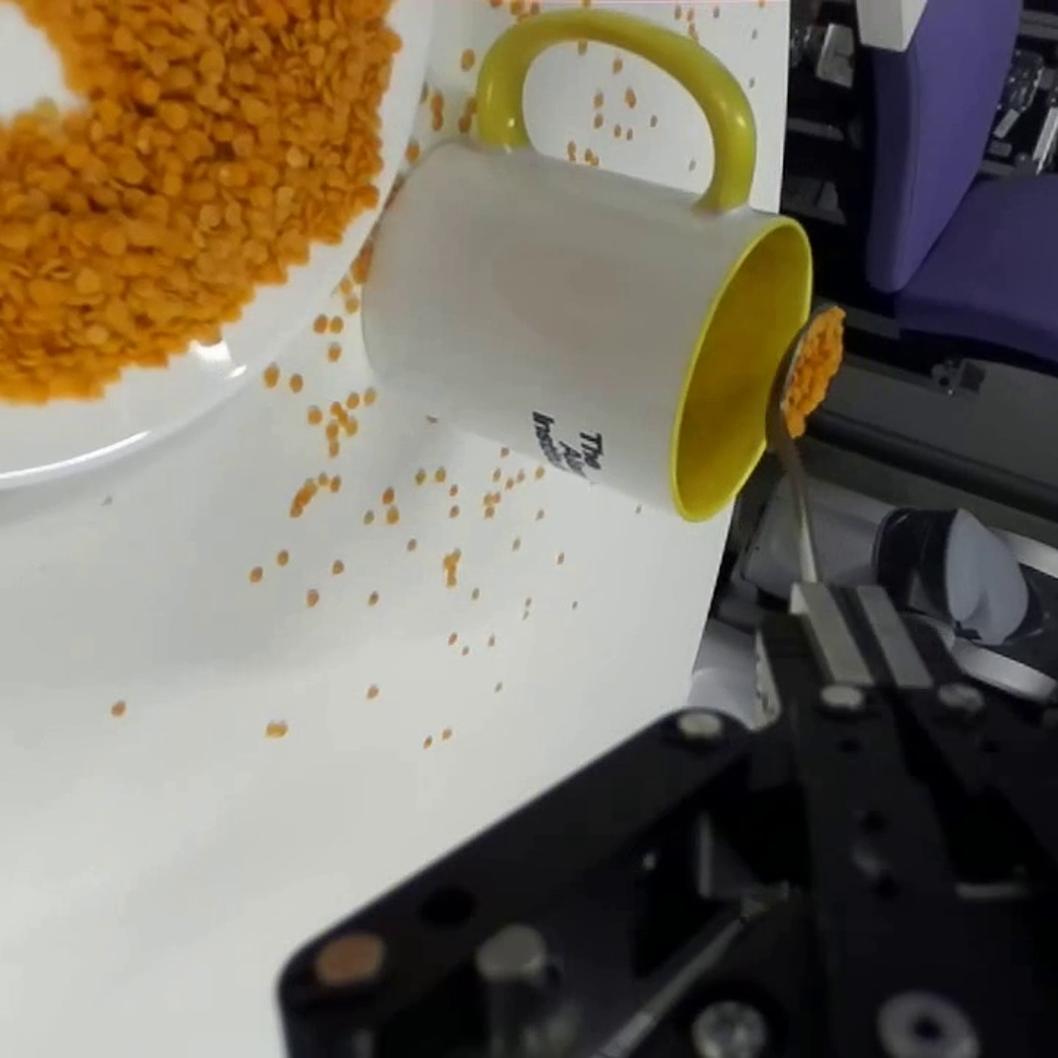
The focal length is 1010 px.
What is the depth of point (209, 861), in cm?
28.5
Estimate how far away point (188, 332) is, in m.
0.200
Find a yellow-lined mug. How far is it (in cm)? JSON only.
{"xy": [582, 296], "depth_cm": 23.4}
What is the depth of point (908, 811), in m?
0.098
